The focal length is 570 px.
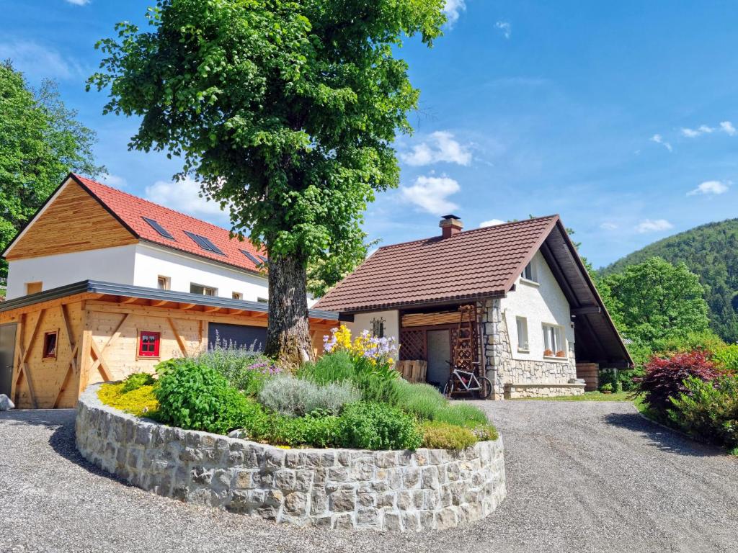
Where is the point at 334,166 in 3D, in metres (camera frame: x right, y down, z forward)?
(-0.62, -1.95, 10.18)

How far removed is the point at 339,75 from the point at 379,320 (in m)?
9.09

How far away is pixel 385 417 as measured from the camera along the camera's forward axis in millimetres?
6504

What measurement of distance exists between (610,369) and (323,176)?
52.6ft

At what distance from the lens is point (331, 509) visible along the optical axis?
19.3ft

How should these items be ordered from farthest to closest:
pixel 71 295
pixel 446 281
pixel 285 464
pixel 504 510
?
pixel 446 281, pixel 71 295, pixel 504 510, pixel 285 464

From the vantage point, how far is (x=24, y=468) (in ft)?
22.2

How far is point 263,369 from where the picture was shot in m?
8.54

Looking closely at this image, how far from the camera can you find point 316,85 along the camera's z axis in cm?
1007

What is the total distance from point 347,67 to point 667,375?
28.0 ft

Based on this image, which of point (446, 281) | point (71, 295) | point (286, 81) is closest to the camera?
point (286, 81)

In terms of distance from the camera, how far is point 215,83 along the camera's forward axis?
9.75 m

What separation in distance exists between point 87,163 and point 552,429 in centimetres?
2989

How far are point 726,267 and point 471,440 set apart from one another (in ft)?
215

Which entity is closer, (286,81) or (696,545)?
(696,545)

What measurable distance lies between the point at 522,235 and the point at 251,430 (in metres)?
13.2

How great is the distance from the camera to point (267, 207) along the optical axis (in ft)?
32.6

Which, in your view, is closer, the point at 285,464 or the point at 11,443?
the point at 285,464

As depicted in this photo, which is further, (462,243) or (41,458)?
(462,243)

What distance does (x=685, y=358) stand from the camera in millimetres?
11523

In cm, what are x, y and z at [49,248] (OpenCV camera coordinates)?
(-1218, -108, 2188)

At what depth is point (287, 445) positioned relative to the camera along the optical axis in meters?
6.23

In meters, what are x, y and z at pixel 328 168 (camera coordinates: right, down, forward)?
(-0.72, -1.92, 10.17)
